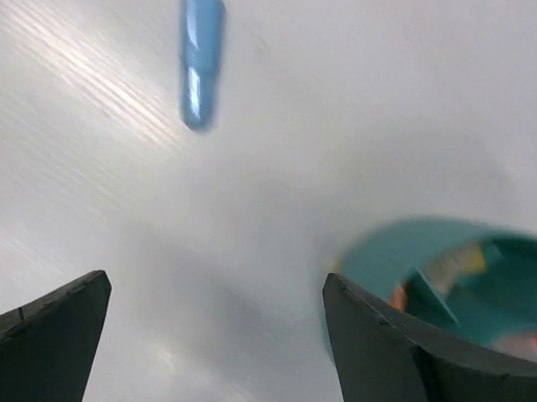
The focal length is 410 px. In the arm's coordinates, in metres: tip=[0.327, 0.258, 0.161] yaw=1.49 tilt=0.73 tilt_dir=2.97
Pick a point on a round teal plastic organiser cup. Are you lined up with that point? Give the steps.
Round teal plastic organiser cup: at (493, 304)
Where the gripper would land if lowered vertically: (207, 227)
Gap right in the picture: about 0.160 m
Gap up in the picture: about -0.034 m
Picture right, in the arm's axes = (cos(yaw), sin(yaw)) = (cos(1.49), sin(1.49)) = (0.081, 0.997)
Picture up, in the arm's axes = (-sin(yaw), cos(yaw)) = (-0.997, 0.081)
Move = gap right * picture right + gap up * picture up = 0.160 * (0.081, 0.997) + (-0.034) * (-0.997, 0.081) = (0.047, 0.157) m
New position = tip + move = (0.327, 0.258) + (0.047, 0.157) = (0.374, 0.415) m
Distance to move = sqrt(0.047^2 + 0.157^2) = 0.164 m
Lined up (within 0.02 m)? 0.164 >= 0.02, so no
